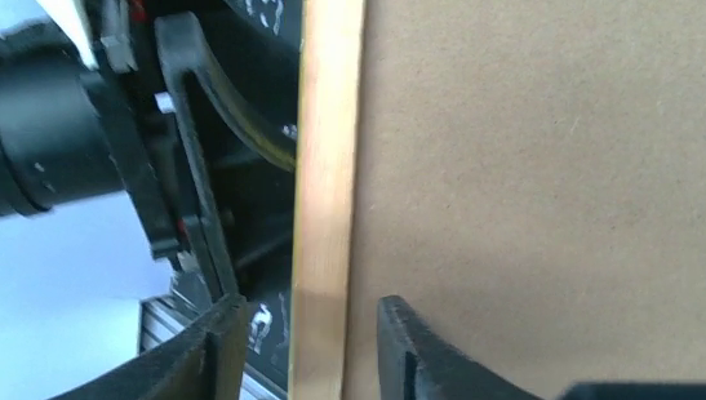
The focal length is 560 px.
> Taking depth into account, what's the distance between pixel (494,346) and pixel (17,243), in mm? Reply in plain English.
Taking depth into account, pixel (494,346) and pixel (17,243) are 543 millimeters apart.
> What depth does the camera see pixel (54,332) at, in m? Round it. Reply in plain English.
Pixel (54,332) sits 0.61 meters from the camera.
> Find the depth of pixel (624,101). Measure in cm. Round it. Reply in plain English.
Along the camera's viewing axis, pixel (624,101) is 18 centimeters out.
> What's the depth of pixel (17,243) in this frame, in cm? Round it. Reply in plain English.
Pixel (17,243) appears at a camera distance of 55 centimeters.
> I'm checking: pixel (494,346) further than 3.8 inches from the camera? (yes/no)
Yes
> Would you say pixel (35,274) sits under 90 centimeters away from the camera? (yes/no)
Yes
